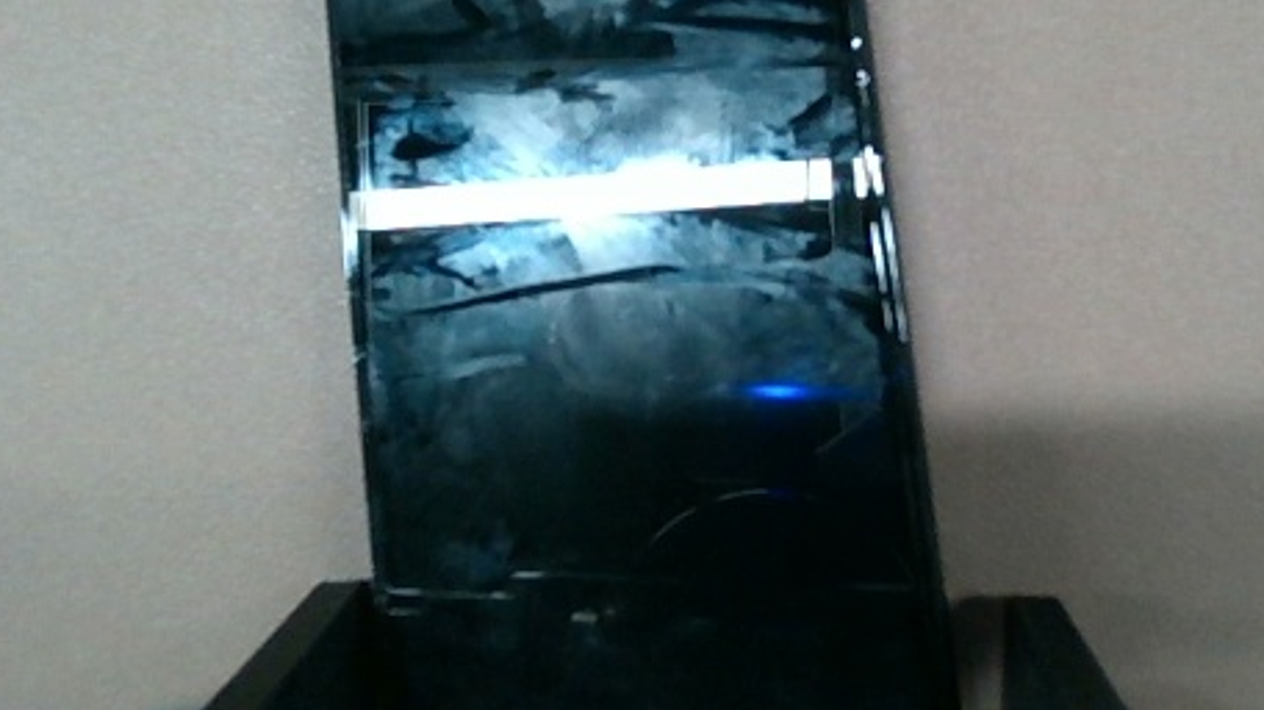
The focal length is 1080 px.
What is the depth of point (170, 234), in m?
0.15
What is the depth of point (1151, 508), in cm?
14.8
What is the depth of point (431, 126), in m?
0.14
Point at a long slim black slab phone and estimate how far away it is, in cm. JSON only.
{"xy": [661, 569], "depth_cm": 13.4}
